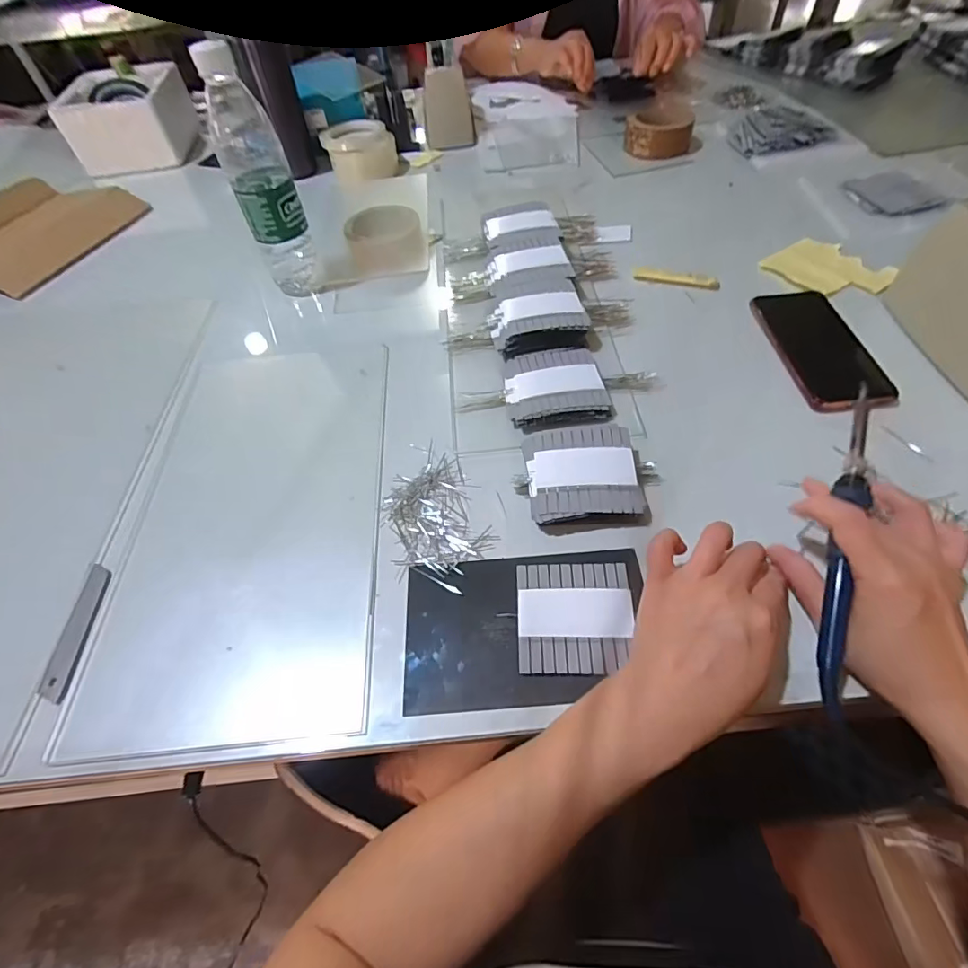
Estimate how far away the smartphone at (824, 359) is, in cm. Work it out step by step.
Edge pixels: (751, 300), (898, 402)
Physical span across the line of sight: about 17.2 cm
Span in the image = sqrt((898 - 751)^2 + (402 - 300)^2) = 179 px
Focal length: about 500 px
Depth = focal length * physical span / span in the image = 500 * 17.2 / 179 = 48.0 cm
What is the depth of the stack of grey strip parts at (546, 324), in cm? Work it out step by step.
Edge pixels: (489, 326), (587, 312)
Physical span across the line of sight: about 10.3 cm
Span in the image = sqrt((587 - 489)^2 + (326 - 312)^2) = 99 px
Depth = focal length * physical span / span in the image = 500 * 10.3 / 99 = 52.0 cm
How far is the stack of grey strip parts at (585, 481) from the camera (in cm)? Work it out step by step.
Edge pixels: (527, 480), (637, 468)
Physical span across the line of sight: about 8.9 cm
Span in the image = sqrt((637 - 527)^2 + (480 - 468)^2) = 111 px
Depth = focal length * physical span / span in the image = 500 * 8.9 / 111 = 40.1 cm
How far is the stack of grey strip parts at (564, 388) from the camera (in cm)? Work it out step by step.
Edge pixels: (503, 390), (608, 390)
Physical span across the line of sight: about 9.8 cm
Span in the image = 608 - 503 = 105 px
Depth = focal length * physical span / span in the image = 500 * 9.8 / 105 = 46.7 cm
